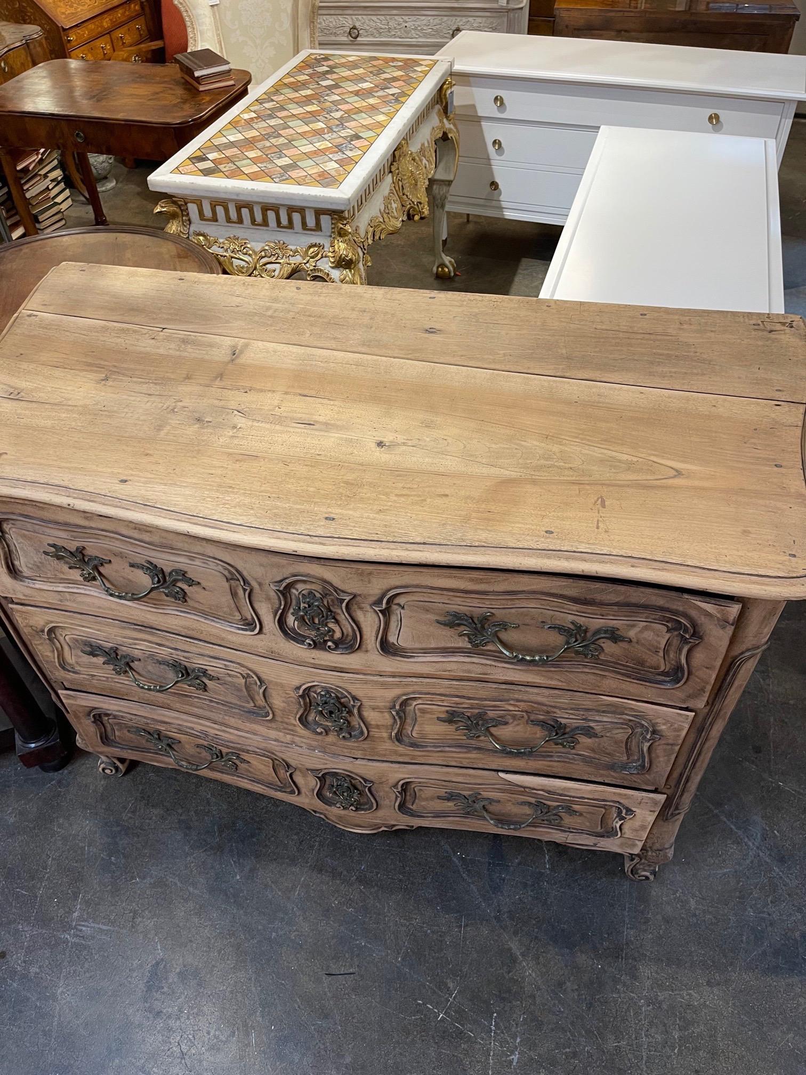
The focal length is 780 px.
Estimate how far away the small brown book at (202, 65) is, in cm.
261.7
